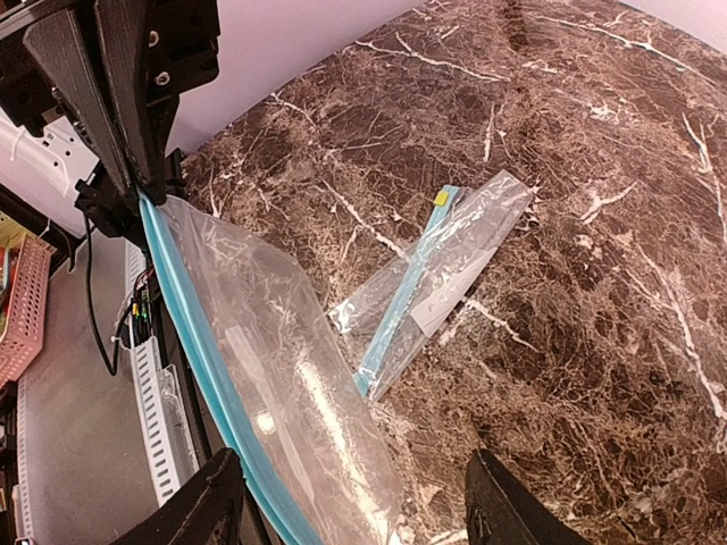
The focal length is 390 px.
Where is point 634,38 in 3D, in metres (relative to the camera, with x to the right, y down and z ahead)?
(0.358, -0.299, 0.341)

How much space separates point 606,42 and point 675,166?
214 millimetres

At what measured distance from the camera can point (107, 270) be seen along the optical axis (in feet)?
1.747

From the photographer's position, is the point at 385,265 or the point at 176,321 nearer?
the point at 176,321

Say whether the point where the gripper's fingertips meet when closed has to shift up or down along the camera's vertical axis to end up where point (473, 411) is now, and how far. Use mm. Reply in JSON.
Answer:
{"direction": "down", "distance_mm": 44}

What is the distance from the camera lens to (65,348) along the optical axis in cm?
49.5

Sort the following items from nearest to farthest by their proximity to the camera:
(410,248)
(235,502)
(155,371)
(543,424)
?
(235,502) → (543,424) → (410,248) → (155,371)

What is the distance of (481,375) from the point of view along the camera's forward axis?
0.857 feet

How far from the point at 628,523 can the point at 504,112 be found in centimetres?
38.3

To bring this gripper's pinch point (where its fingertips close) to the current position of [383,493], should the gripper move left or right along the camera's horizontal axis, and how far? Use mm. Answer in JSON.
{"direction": "right", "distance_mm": 21}

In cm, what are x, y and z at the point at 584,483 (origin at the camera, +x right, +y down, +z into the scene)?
(15.1, 13.6, 19.7)

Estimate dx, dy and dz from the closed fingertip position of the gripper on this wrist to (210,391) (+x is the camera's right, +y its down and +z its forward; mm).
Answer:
(-41, -18, 9)

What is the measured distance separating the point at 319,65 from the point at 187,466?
1.898 ft

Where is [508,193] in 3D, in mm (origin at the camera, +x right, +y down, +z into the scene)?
(131, -67, 306)

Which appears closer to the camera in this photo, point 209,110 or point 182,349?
point 182,349

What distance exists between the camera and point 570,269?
10.53 inches

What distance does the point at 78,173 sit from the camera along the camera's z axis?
1.141 ft

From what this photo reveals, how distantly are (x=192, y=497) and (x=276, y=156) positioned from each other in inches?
18.13

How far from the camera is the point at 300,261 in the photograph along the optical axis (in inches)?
14.89

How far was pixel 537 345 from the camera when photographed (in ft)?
0.833

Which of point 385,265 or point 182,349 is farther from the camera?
point 182,349

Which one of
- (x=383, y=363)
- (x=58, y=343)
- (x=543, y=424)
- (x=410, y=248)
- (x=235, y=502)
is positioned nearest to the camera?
(x=235, y=502)

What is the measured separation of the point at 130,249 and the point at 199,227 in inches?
19.35

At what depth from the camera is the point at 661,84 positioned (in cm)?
29.9

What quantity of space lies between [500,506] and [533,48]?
504 millimetres

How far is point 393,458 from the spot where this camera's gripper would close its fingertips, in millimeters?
186

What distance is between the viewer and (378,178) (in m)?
0.388
